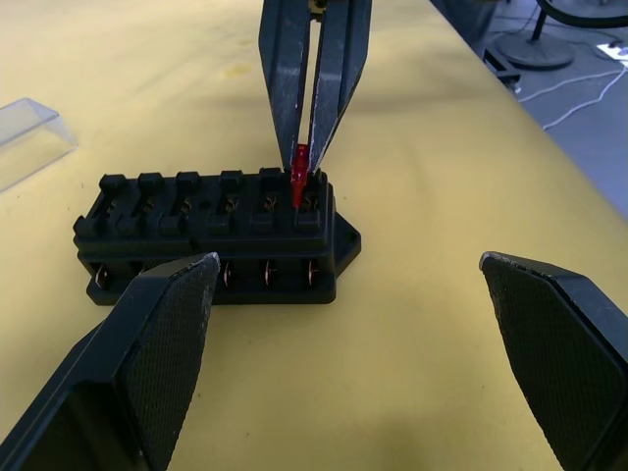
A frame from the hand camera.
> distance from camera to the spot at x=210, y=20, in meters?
0.331 meters
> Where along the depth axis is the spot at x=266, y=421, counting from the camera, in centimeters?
10.7 centimeters
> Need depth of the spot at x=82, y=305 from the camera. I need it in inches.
5.7 inches
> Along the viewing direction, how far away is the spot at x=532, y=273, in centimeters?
7.9 centimeters
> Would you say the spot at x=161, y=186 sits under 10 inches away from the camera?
Yes
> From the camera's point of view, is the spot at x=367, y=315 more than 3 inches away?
Yes
